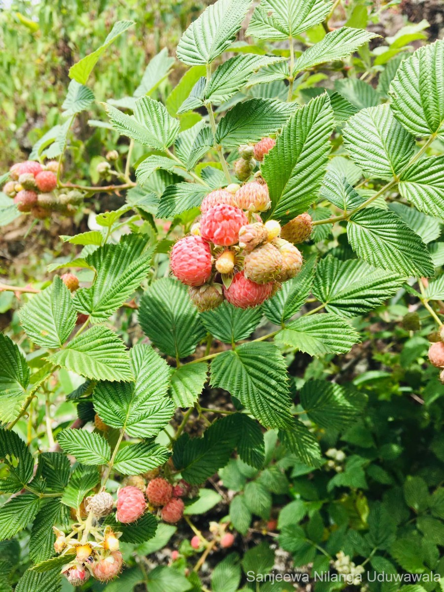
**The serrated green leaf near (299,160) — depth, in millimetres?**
The serrated green leaf near (299,160) sits about 149 millimetres away.

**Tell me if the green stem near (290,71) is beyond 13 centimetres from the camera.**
Yep.

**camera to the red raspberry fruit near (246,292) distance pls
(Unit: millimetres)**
145 millimetres, roughly.

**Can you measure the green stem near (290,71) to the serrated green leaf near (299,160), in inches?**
Just about 1.8 inches.

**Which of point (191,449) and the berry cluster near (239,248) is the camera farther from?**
The more distant is point (191,449).

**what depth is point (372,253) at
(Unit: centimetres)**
Close to 15.8 centimetres.

